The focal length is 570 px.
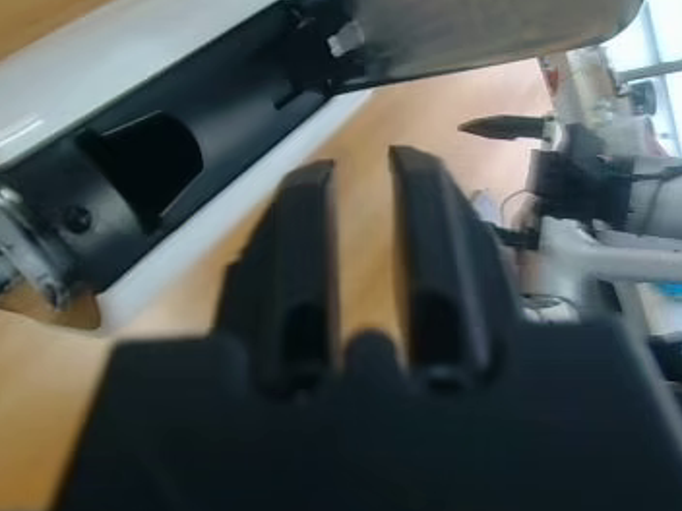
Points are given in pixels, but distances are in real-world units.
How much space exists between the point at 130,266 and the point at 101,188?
0.030 metres

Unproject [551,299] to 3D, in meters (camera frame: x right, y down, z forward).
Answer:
(0.238, 0.049, 0.655)

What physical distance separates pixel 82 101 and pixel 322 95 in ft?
0.367

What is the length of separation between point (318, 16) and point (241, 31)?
0.033 meters

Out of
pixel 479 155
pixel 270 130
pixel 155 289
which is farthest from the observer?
pixel 479 155

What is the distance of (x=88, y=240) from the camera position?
0.652 feet

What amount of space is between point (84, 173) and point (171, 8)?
79 mm

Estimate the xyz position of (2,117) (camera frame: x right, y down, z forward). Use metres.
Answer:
(-0.106, -0.043, 0.178)

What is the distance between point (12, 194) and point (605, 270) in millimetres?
596

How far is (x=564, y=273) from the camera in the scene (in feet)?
2.103

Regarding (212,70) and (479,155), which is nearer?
(212,70)

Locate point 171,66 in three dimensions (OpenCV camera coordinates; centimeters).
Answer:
(-6.4, -7.1, 21.2)

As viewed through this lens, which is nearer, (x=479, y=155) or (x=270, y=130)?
(x=270, y=130)

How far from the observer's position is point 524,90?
0.923 meters

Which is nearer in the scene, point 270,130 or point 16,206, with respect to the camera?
point 16,206

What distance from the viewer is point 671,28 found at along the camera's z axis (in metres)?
2.554

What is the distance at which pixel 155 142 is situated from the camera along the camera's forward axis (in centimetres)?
21.2

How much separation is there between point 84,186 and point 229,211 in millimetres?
59

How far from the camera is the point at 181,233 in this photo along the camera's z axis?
0.727 feet

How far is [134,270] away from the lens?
211 mm

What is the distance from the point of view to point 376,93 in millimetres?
642

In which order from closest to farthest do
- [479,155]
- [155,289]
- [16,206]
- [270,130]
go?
1. [16,206]
2. [155,289]
3. [270,130]
4. [479,155]

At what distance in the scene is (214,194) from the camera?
9.06 inches
